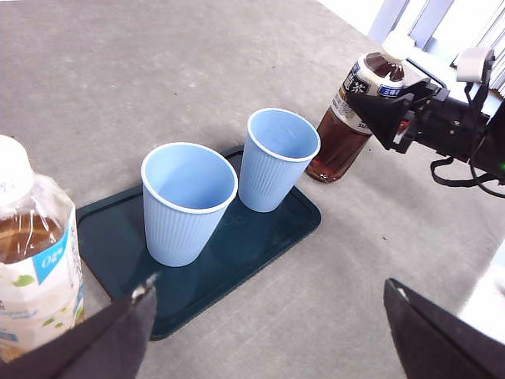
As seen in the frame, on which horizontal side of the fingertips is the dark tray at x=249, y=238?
Left.
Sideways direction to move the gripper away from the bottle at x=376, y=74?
Left.
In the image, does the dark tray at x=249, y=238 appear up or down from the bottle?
Down.
